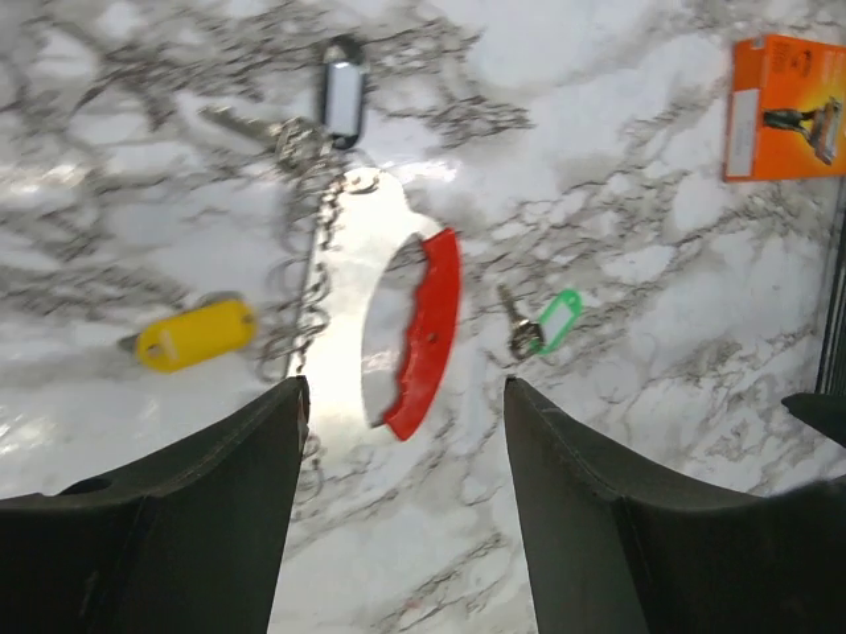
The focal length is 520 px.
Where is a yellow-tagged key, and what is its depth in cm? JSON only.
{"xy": [196, 334], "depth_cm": 21.8}
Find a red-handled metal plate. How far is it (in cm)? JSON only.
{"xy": [430, 324], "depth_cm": 27.9}
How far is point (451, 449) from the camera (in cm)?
31.0
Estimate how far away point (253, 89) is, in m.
0.217
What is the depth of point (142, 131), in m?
0.199
